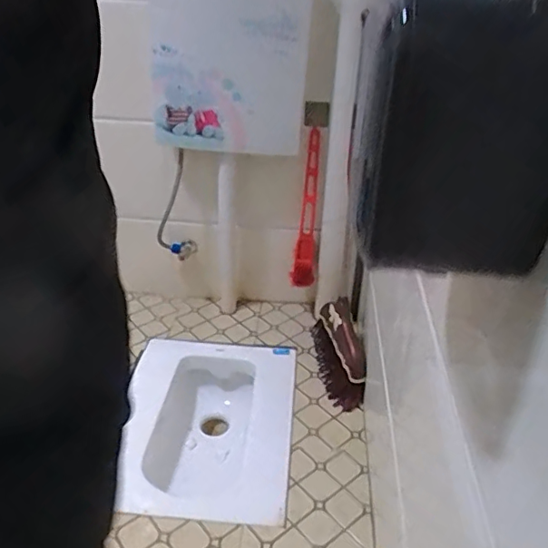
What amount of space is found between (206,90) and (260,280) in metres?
0.635

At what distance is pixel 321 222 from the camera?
147.7cm

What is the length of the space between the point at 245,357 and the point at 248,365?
0.080ft

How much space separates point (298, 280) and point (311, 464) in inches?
22.62

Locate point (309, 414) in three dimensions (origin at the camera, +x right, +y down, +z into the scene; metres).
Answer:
(0.089, 0.349, 1.340)

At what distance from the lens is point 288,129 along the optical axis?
1.316 m

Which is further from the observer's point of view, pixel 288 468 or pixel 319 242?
pixel 319 242

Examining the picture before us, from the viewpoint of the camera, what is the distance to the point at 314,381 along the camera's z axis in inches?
55.79

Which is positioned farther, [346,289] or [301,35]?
[346,289]

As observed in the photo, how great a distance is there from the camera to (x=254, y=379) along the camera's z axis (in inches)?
59.08

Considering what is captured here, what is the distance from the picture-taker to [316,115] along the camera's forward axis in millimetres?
1359

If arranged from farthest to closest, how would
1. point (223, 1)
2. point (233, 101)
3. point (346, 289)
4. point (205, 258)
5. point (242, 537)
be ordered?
point (205, 258)
point (346, 289)
point (233, 101)
point (223, 1)
point (242, 537)

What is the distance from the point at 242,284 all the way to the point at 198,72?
0.710m

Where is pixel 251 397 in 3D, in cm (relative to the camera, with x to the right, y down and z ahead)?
(-6.1, 33.8, 146.7)

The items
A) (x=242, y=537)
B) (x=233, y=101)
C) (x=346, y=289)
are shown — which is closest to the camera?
(x=242, y=537)

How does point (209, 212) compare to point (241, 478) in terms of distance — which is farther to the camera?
point (209, 212)

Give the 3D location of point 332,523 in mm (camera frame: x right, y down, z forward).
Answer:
(117, 499, 1074)

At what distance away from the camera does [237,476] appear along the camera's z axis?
50.56 inches

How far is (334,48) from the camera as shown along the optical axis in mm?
1234

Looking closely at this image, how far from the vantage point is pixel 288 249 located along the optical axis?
160.8 centimetres

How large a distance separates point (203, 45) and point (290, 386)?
0.863 metres

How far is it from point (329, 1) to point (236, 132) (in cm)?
35.9

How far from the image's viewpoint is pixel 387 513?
1.085 m
